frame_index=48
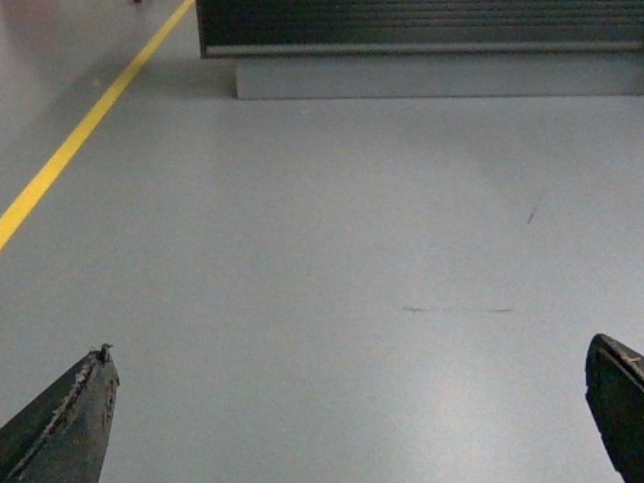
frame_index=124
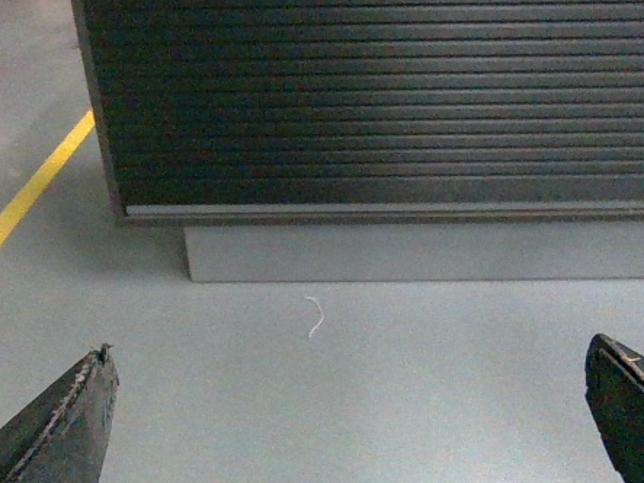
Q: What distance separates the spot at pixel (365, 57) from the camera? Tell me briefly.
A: The spot at pixel (365, 57) sits about 0.78 metres away.
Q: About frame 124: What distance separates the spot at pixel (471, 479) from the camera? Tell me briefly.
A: Somewhere near 0.71 metres.
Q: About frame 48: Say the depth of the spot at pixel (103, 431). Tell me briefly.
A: The depth is 0.09 metres.
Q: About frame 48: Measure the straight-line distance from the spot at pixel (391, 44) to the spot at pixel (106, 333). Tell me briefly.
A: The distance is about 1.21 metres.
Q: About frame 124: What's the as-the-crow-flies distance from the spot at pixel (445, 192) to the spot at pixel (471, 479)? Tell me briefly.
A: roughly 0.40 metres
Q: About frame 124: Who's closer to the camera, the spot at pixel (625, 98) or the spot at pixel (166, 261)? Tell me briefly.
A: The spot at pixel (625, 98), it seems.
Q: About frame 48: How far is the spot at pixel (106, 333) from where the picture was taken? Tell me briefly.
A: 0.96 metres or so.
